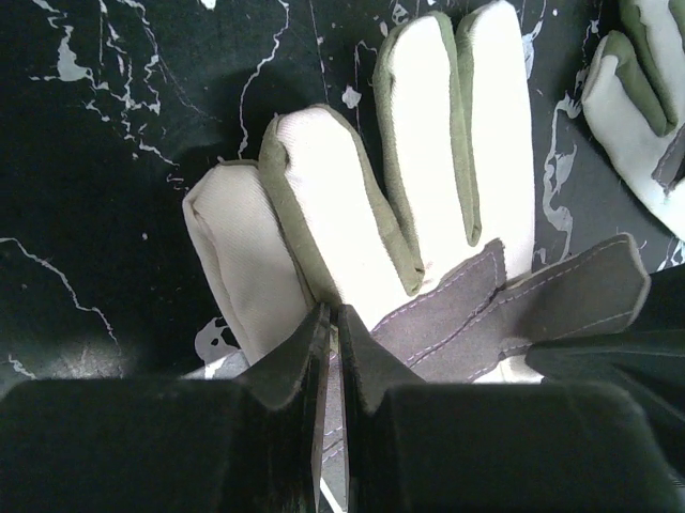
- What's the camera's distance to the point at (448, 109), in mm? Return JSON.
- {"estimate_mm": 135}
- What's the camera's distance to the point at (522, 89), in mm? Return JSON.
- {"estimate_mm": 153}
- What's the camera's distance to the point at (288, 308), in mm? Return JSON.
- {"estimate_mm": 134}
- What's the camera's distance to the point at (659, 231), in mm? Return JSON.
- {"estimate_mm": 275}
